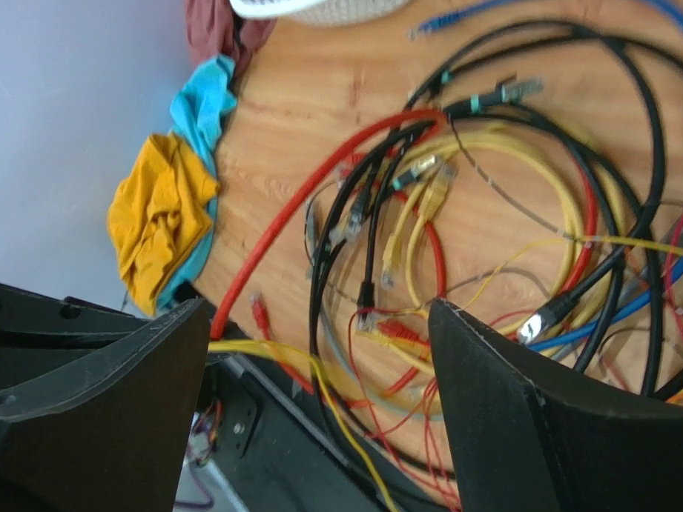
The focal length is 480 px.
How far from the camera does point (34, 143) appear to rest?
62.6 cm

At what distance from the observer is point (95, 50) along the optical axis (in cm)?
63.4

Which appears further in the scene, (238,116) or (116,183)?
(116,183)

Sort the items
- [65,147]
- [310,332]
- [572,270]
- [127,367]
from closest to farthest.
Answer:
1. [127,367]
2. [572,270]
3. [310,332]
4. [65,147]

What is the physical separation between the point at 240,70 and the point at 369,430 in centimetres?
46.8

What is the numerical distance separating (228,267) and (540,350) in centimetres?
38.7

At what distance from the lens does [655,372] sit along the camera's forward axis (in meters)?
0.263

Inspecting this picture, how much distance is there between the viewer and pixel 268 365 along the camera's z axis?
515mm

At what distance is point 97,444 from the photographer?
7.5cm

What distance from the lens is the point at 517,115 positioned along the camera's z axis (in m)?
0.341

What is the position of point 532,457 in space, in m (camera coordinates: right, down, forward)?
(0.030, 0.032, 0.077)

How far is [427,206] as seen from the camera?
38.3 centimetres

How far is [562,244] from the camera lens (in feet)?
1.036

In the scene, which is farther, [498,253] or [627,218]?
[498,253]

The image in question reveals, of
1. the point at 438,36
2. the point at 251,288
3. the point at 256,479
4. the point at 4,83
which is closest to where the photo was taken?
the point at 438,36

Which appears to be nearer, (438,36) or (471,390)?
(471,390)

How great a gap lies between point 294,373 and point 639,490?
435 millimetres

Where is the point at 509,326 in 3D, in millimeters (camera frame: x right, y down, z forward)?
(114, 48, 330)

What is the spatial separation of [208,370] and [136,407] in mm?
489

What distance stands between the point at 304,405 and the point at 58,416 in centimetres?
42.7

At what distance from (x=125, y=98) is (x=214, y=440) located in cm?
49.3

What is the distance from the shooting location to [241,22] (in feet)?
1.913

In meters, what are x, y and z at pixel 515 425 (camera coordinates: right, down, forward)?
(0.030, 0.029, 0.083)
